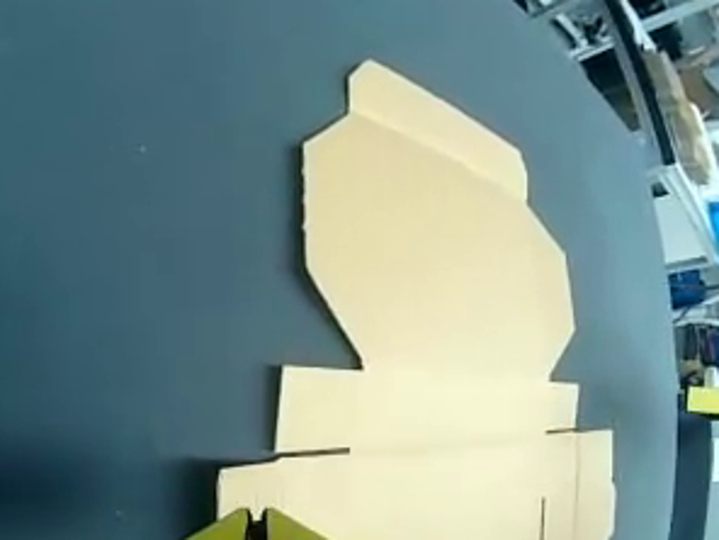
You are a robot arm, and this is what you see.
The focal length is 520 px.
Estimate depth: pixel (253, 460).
Approx. 19 cm.
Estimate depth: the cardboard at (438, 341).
Approx. 28 cm.
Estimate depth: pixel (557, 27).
Approx. 308 cm.
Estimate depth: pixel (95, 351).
Approx. 16 cm.
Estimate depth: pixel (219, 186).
Approx. 21 cm.
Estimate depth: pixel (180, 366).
Approx. 18 cm.
